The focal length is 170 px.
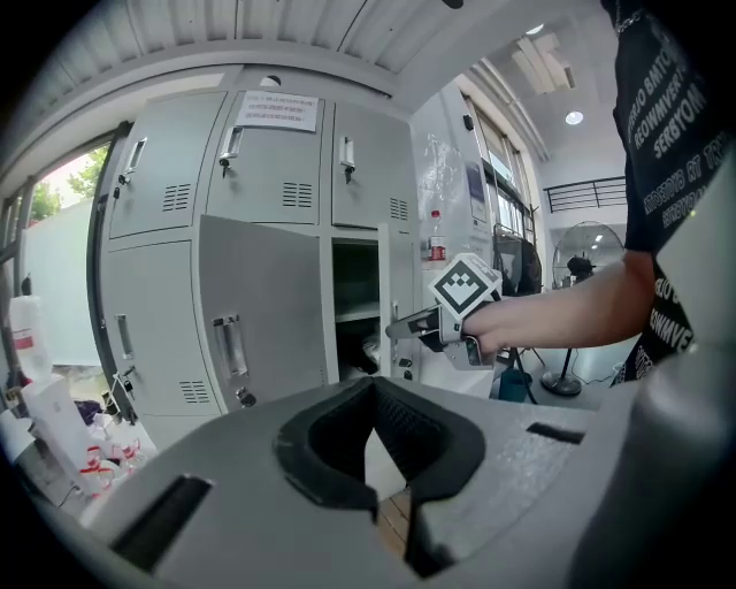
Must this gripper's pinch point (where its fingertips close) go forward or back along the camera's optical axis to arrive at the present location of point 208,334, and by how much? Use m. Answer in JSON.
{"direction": "forward", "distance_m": 0.079}

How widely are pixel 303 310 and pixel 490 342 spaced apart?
353 millimetres

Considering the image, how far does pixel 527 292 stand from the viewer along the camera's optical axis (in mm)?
1496

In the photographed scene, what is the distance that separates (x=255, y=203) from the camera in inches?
12.93

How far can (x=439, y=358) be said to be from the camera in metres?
0.610

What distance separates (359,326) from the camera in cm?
74.5

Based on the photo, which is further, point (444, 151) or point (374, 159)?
point (444, 151)

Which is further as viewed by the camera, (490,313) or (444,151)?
(444,151)

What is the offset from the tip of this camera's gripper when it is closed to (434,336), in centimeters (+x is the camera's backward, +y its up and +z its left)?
(-18.0, -2.3, -10.4)

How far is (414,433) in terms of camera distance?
6.3 centimetres

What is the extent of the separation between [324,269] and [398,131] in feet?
1.820

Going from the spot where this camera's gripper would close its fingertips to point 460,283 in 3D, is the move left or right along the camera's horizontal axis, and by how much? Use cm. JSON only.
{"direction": "right", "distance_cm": 11.1}

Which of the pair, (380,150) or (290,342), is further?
(380,150)

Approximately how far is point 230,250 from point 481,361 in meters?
0.411

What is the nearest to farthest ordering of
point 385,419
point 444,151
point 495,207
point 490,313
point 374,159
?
point 385,419, point 490,313, point 374,159, point 444,151, point 495,207

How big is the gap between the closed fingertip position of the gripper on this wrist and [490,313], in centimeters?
18.1

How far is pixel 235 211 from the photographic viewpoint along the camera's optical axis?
309 millimetres

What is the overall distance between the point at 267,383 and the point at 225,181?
1.461 ft

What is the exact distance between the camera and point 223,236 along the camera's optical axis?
205mm

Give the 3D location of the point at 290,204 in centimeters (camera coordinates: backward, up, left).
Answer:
(-36.4, 20.9, 18.7)

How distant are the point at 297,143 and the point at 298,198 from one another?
16.2 cm

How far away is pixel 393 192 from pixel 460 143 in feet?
5.770

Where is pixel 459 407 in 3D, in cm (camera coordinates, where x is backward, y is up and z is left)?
(-6.1, -4.9, -3.8)

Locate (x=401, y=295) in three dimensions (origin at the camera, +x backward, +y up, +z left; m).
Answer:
(-0.523, -0.007, -0.098)

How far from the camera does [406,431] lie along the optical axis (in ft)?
0.221

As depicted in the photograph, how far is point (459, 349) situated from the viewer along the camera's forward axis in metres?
0.236

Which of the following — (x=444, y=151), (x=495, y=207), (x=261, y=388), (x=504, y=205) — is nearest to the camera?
(x=261, y=388)
